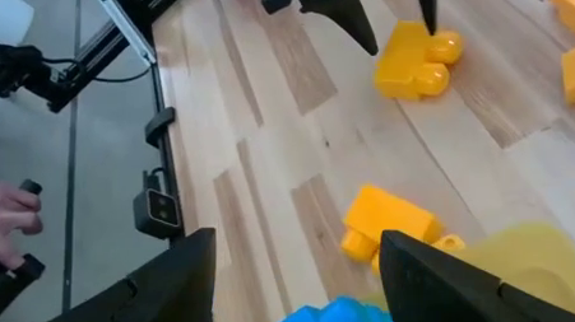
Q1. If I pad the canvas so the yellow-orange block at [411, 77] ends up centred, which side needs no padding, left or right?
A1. left

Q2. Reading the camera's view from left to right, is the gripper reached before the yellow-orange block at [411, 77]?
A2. yes

